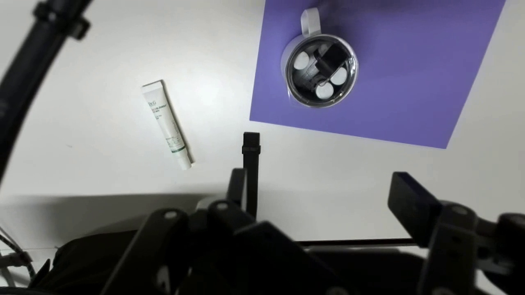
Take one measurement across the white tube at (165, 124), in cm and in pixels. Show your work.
Actual span ≈ 14.1 cm
Edge pixels: (150, 83), (182, 169)
Span in the image = √((182 - 150)² + (169 - 83)²) = 92 px
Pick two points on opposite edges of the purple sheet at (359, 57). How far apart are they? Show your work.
Actual span ≈ 32.9 cm
Edge pixels: (259, 44), (476, 74)
Span in the image = √((476 - 259)² + (74 - 44)²) = 219 px
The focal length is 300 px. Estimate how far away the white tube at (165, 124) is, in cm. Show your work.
Distance from the camera = focal length × actual span / span in the image = 300 × 14.1 / 92 = 46.0 cm
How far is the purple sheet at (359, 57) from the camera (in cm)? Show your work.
Distance from the camera = focal length × actual span / span in the image = 300 × 32.9 / 219 = 45.1 cm
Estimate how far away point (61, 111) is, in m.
0.470
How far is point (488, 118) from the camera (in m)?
0.484
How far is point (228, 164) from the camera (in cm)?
50.9
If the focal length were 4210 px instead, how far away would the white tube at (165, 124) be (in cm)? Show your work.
Distance from the camera = focal length × actual span / span in the image = 4210 × 14.1 / 92 = 645.2 cm
